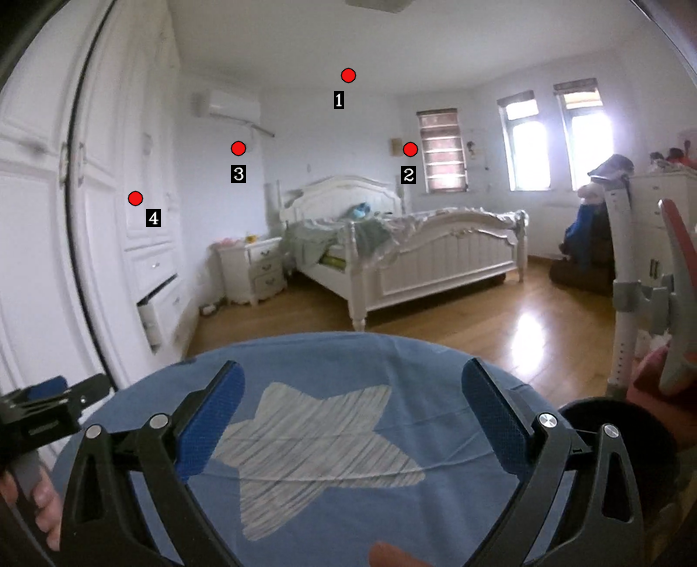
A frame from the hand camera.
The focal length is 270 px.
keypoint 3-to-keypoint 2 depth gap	1.09 metres.
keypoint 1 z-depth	2.80 metres.
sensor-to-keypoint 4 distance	0.95 metres.
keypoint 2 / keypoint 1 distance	1.53 metres.
